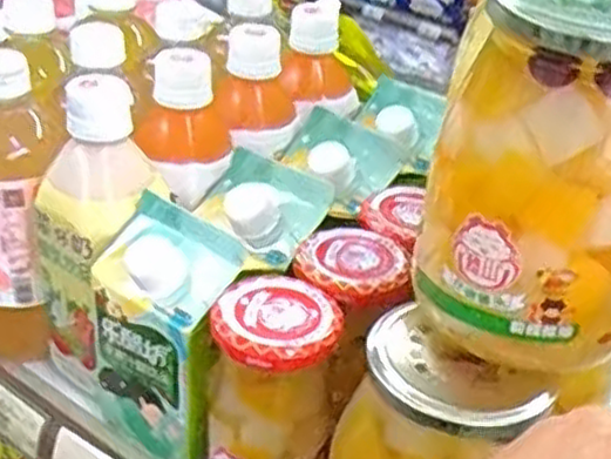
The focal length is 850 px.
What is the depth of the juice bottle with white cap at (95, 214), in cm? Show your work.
Endpoints: (125, 82), (54, 359)
True size ≈ 15.3 cm
Size in the image = √((125 - 54)² + (359 - 82)²) = 286 px
Distance = focal length × true size / size in the image = 850 × 15.3 / 286 = 45.5 cm
